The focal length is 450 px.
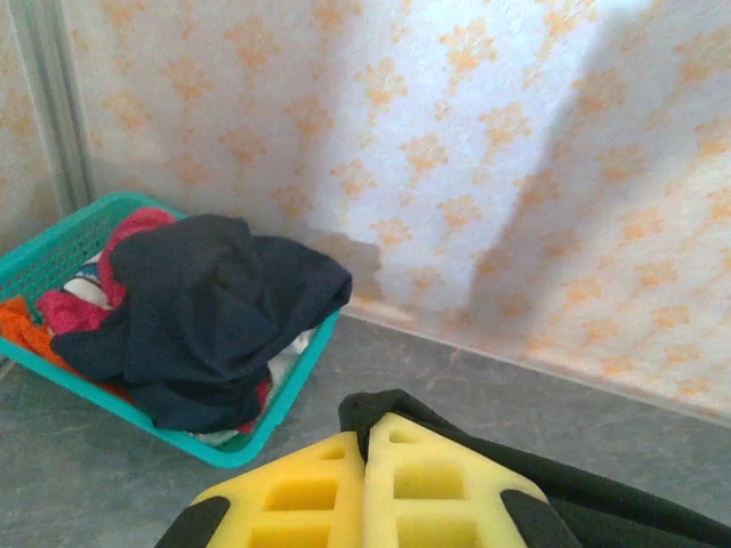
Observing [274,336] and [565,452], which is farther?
[565,452]

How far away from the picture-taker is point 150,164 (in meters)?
0.59

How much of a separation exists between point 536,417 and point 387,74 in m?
0.52

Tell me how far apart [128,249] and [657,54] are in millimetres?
590

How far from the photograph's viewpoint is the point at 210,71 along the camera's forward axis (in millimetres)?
497

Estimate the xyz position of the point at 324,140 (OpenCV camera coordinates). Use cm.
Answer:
(-4.2, -16.0, 53.6)

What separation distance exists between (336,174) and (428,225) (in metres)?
0.14

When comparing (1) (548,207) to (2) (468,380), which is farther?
(2) (468,380)

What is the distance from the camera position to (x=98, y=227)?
22.95 inches

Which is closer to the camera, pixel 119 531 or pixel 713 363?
pixel 119 531

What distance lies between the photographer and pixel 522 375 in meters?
0.71

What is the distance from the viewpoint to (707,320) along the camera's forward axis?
0.64m

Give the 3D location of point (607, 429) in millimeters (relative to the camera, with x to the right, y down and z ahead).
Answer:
(378, 237, 682)

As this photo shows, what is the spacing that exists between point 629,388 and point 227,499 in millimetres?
853

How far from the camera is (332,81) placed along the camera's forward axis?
0.49 meters

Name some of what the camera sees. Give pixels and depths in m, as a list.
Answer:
- teal plastic basket (286, 394): 0.467 m
- dark navy shirt (206, 314): 0.441 m

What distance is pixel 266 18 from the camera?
0.45 meters

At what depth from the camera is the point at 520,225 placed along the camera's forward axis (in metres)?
0.58
